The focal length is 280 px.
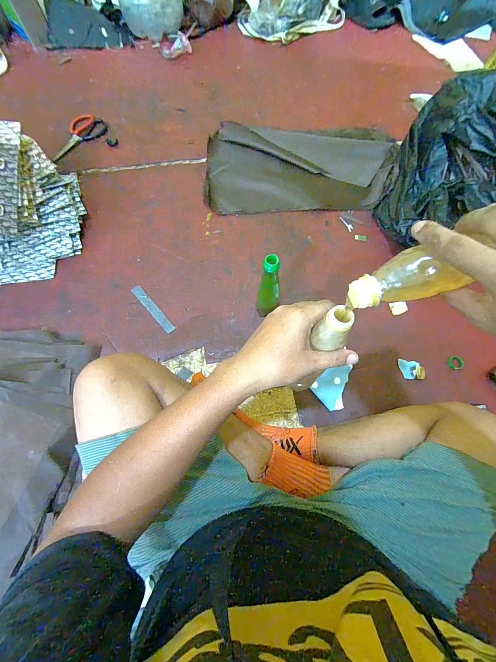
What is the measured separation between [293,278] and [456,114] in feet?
1.895

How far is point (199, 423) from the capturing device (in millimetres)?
285

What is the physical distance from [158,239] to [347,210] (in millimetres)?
574

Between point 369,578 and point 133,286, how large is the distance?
734mm

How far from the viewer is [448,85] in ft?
2.514

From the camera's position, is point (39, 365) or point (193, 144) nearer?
point (39, 365)

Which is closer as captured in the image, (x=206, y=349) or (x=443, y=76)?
(x=206, y=349)

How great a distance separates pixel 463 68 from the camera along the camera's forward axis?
1.249 m

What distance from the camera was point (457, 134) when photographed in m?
0.720

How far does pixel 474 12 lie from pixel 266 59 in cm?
121.2

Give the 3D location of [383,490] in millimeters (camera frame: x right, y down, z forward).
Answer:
(207, 244, 429)

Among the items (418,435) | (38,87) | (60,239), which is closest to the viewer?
(418,435)

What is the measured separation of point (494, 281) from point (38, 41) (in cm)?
197.3

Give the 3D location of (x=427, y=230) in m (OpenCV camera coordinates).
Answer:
(0.147, -0.083, 0.230)

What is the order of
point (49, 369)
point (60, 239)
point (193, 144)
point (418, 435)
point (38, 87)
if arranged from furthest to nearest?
point (38, 87) > point (193, 144) > point (60, 239) > point (49, 369) > point (418, 435)

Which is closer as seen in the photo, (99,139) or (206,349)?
(206,349)

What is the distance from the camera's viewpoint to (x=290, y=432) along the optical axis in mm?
557

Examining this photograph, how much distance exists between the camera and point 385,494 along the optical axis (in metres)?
0.426

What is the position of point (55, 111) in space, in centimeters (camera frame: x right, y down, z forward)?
(-76.8, -87.3, 112.0)

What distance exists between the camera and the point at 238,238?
805mm

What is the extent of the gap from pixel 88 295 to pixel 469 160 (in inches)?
41.89

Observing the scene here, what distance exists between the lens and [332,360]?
0.315 metres

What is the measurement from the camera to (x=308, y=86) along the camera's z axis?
3.873 feet
